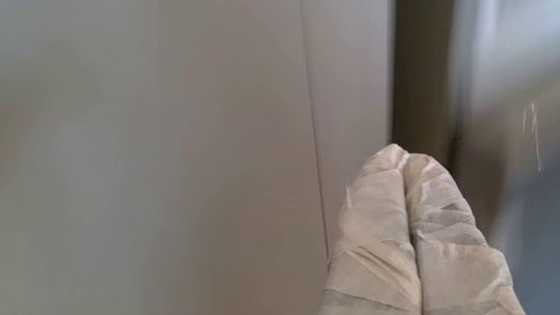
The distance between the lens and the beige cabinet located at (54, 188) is 26.6 centimetres.
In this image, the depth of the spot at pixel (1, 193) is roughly 25.2 centimetres.
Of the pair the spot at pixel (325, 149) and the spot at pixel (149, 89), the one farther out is the spot at pixel (325, 149).
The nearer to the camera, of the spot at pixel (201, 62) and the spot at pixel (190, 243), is the spot at pixel (201, 62).
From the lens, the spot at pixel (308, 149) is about 35.9 centimetres away.
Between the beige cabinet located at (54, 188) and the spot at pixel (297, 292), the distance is 22.9 centimetres.
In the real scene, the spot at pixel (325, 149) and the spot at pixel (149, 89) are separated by 13.6 centimetres, point to point.
